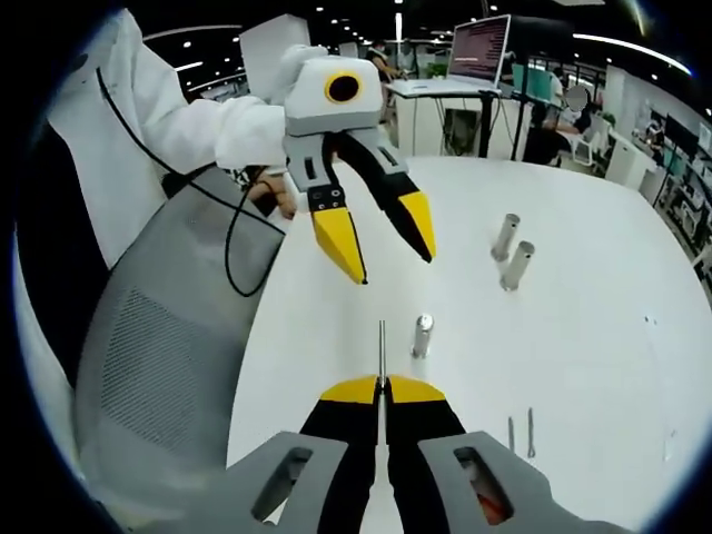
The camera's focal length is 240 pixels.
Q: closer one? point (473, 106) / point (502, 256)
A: Point (502, 256)
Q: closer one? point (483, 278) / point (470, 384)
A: Point (470, 384)
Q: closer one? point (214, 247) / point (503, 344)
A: Point (503, 344)
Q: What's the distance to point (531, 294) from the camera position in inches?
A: Roughly 9.5 in
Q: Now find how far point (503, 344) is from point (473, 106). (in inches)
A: Roughly 77.7 in
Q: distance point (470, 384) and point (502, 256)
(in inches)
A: Roughly 6.9 in
